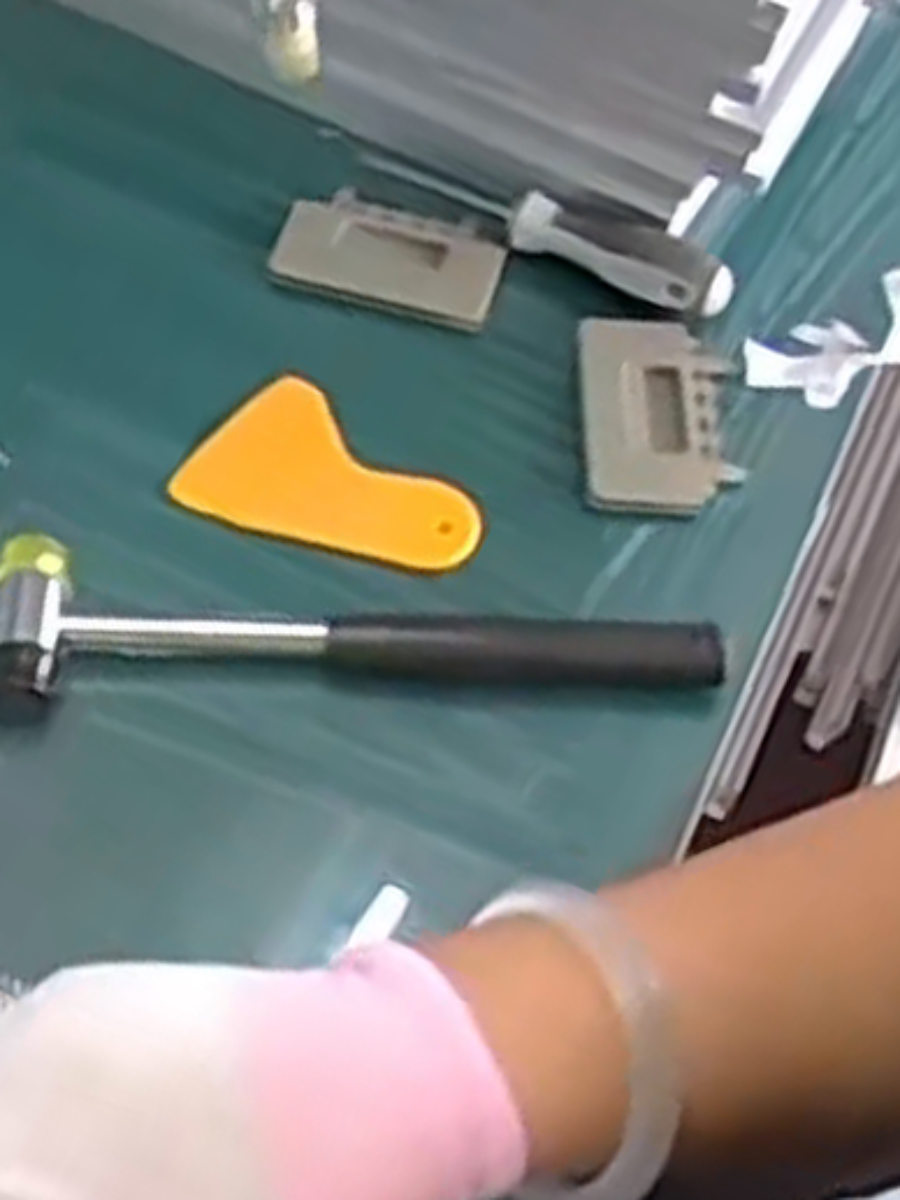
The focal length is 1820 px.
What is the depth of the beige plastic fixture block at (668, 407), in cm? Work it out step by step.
Endpoints: (657, 322), (657, 518)
True size ≈ 7.3 cm
Apparent size = 518 - 322 = 196 px
Depth = focal length * true size / apparent size = 1820 * 7.3 / 196 = 67.8 cm
